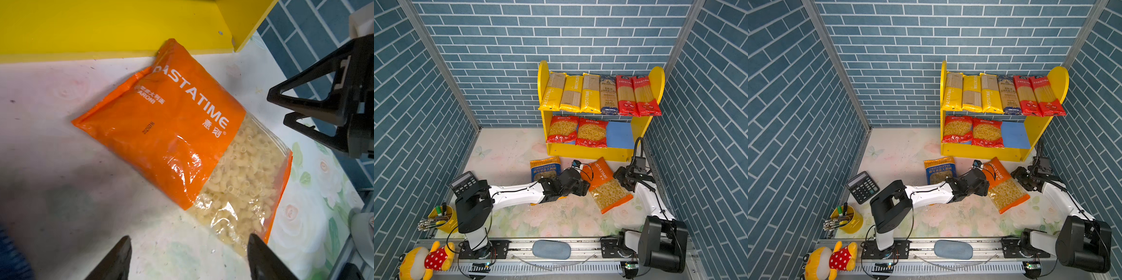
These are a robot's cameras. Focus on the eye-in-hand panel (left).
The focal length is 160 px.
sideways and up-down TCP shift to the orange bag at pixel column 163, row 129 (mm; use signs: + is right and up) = [-26, +23]
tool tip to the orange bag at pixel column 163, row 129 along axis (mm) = 109
